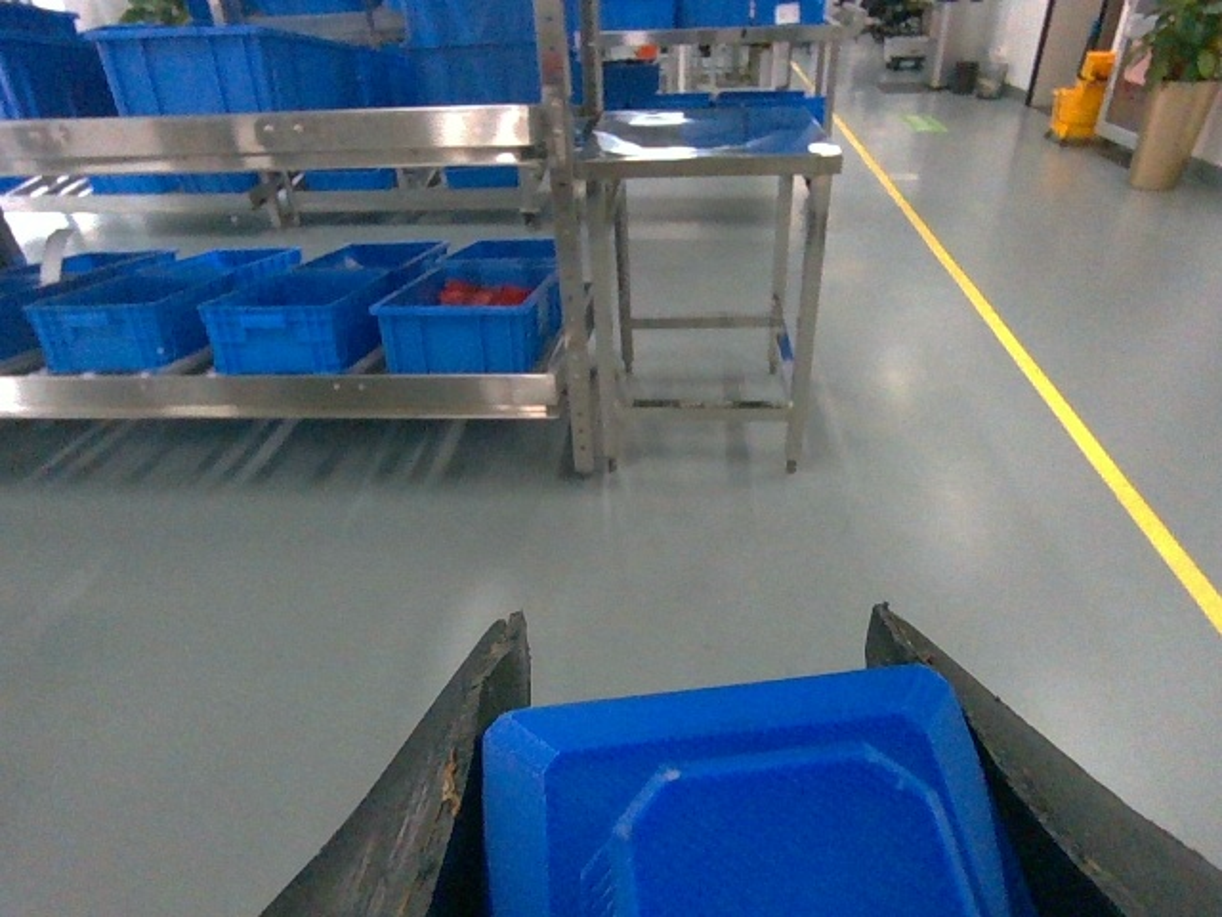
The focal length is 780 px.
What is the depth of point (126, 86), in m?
1.483
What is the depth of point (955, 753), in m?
0.069
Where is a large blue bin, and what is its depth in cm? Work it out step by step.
Pixel: (863, 753)
Edge pixels: (485, 791), (986, 791)
Apparent span = 986 - 485 = 501 px
Physical span ~ 4.6 cm
Depth = focal length * physical span / apparent span = 780 * 4.6 / 501 = 7.2 cm
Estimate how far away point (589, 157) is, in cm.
161.2
